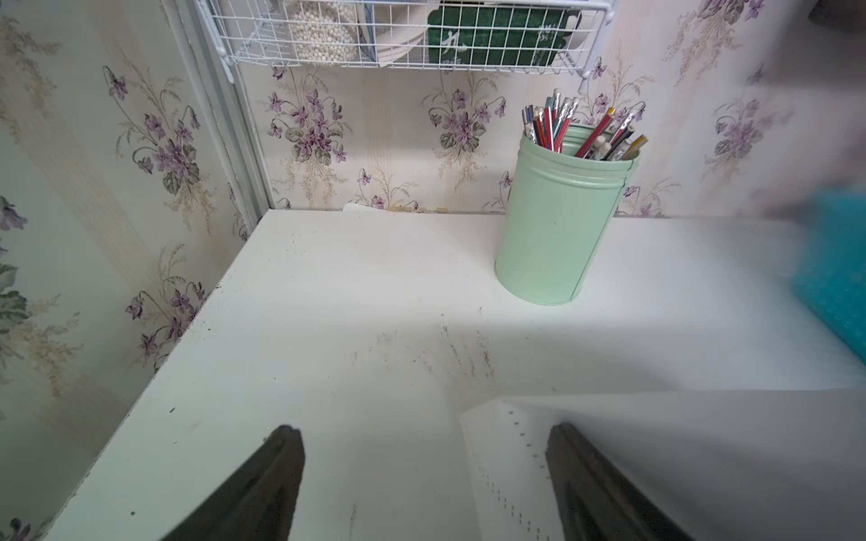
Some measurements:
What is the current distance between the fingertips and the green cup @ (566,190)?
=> 0.235 meters
